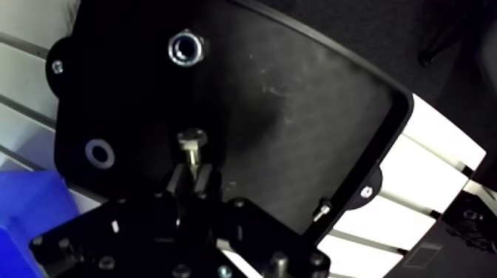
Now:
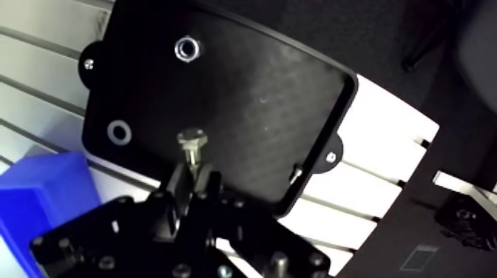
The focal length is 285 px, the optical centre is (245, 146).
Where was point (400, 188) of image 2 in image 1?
[434, 220]
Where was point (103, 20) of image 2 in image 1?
[74, 7]
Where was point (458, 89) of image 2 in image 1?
[473, 88]
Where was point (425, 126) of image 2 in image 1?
[469, 149]
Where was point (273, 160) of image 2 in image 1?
[295, 194]
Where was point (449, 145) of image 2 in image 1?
hidden
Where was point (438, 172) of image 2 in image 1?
hidden
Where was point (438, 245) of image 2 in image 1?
[443, 243]
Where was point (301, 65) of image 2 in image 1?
[341, 74]
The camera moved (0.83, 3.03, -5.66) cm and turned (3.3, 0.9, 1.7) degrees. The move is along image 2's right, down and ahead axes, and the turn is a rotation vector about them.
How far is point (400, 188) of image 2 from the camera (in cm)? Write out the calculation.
In image 1: (434, 220)
Lens distortion: too large to triangulate
Depth by eye ~ 26.9 cm
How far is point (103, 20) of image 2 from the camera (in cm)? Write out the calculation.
In image 1: (74, 7)
Lens distortion: too large to triangulate
Depth by eye ~ 19.6 cm
